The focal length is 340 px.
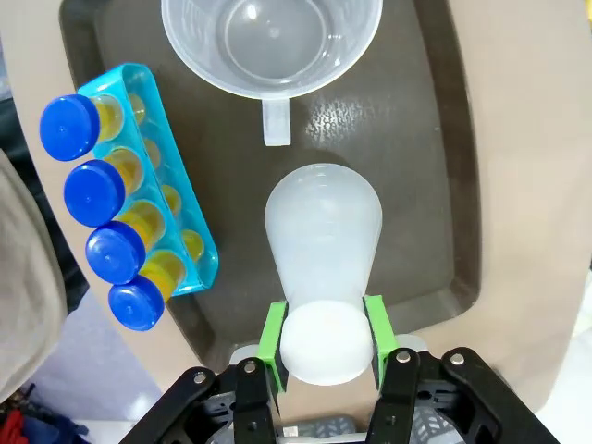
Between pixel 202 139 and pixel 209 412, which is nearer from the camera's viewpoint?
pixel 209 412

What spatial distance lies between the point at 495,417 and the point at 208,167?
24.6 centimetres

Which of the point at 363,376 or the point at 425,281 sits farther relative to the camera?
the point at 363,376

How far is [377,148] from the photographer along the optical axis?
0.848 feet

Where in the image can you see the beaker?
(273, 42)

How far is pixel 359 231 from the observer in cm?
18.3

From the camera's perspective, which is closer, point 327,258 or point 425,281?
point 327,258

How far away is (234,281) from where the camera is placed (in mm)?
301

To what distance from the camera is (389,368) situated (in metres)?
0.097

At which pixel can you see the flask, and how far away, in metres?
(324, 227), 0.178 metres

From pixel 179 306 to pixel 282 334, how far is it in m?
0.194

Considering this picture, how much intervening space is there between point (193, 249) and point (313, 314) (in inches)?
5.96

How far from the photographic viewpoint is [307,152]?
10.11 inches

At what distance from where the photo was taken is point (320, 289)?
0.137 m

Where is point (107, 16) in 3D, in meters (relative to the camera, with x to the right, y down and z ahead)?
(-0.153, -0.170, 0.201)

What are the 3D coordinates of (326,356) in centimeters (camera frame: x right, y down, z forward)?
(1.1, 4.8, 11.9)

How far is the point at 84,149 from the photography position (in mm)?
140

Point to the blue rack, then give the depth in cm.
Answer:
(190, 236), 24.6 cm

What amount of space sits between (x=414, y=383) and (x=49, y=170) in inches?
12.96

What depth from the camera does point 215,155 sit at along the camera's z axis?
25.4cm
